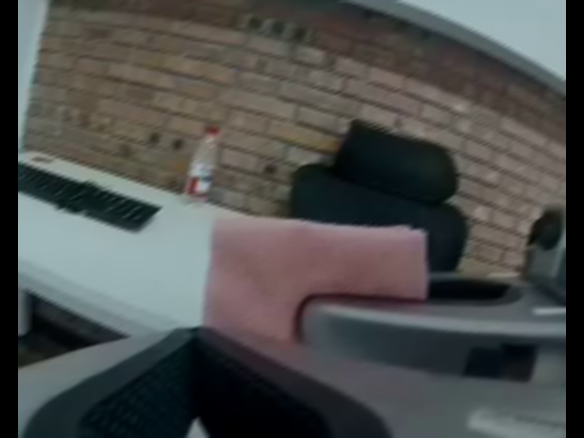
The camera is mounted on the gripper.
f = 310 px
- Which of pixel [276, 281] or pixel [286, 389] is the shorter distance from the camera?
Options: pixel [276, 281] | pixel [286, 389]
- pixel [286, 389]
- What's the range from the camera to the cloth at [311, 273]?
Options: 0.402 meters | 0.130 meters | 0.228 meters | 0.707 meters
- 0.130 meters
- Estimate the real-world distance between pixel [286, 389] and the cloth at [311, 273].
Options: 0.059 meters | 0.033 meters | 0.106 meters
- 0.059 meters
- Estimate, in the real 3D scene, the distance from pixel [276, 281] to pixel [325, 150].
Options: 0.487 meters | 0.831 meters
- 0.831 meters
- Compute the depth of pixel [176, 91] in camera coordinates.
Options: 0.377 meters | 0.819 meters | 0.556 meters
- 0.819 meters
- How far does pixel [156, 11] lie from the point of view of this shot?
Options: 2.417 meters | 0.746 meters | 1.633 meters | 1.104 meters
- 0.746 meters
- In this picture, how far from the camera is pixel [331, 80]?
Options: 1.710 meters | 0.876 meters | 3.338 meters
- 0.876 meters
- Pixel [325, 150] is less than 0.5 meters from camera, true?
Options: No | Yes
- No
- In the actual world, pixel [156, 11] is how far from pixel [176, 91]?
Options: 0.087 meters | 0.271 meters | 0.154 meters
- 0.271 meters
